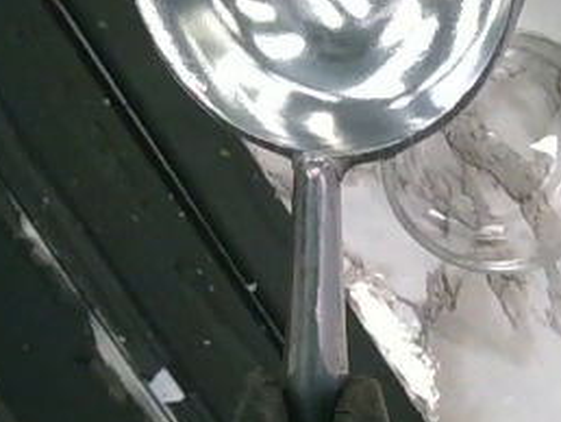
Give me the direct distance from the surface at (483,114) to the surface at (366,96). Give it in centimetres.
23

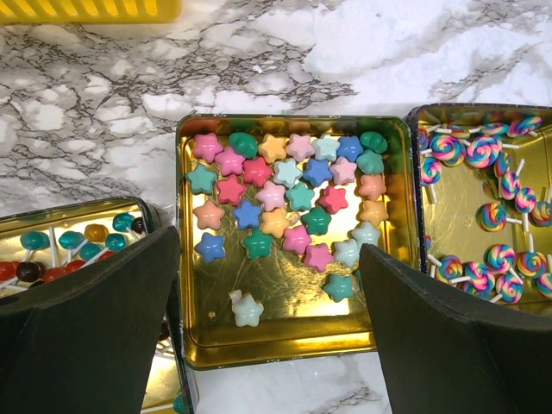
Give me the direct distance from the surface at (404,378) to the surface at (230,373). Give it in centimetres.
20

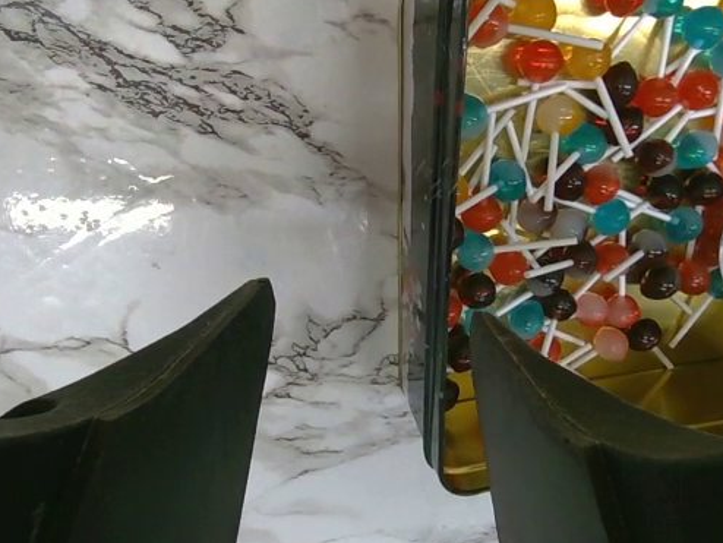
Give me the direct distance from the surface at (414,284) to the surface at (662,94). Give it in centimetres.
11

